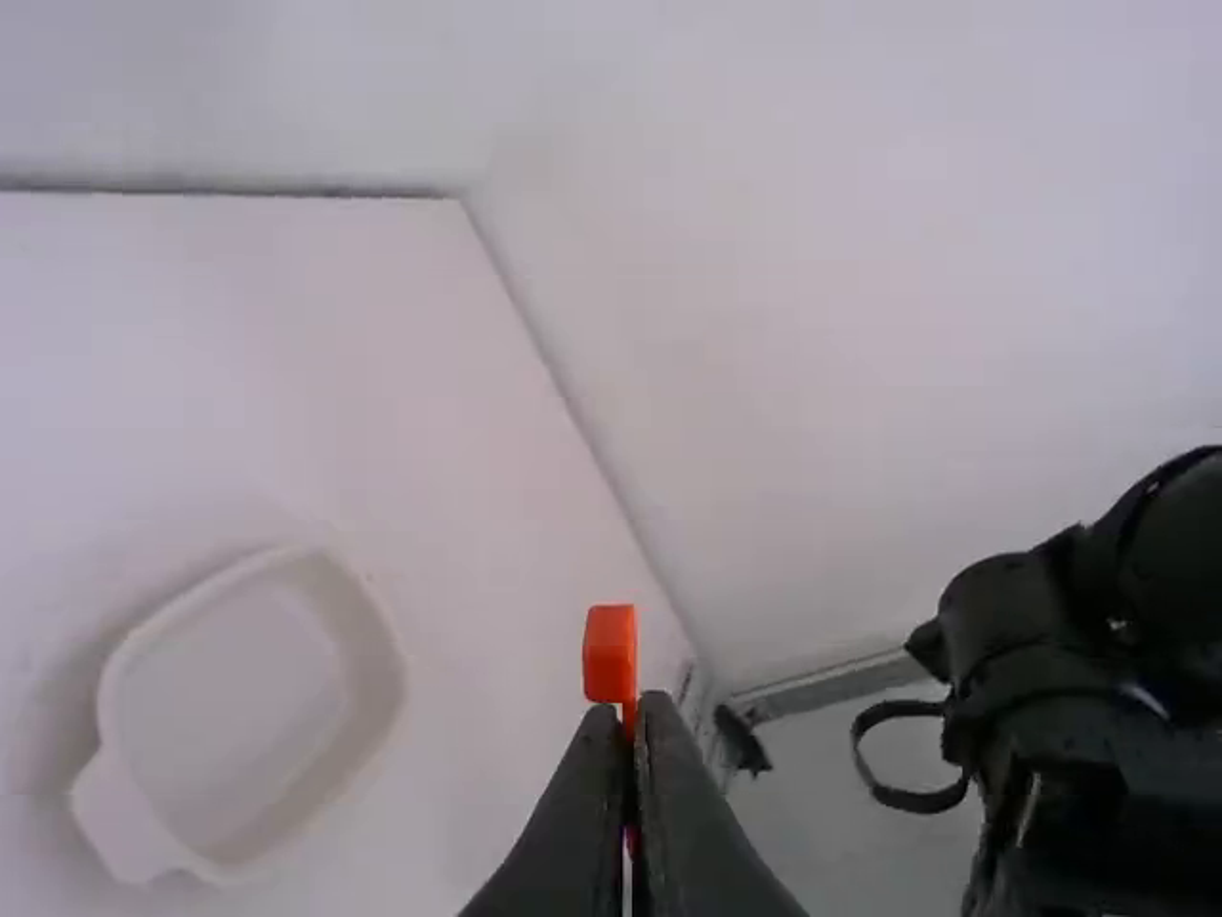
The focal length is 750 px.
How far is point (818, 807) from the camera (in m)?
1.103
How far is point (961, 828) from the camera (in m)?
1.045
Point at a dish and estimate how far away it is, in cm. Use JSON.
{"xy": [239, 696], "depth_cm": 43.3}
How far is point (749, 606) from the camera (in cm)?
102.0
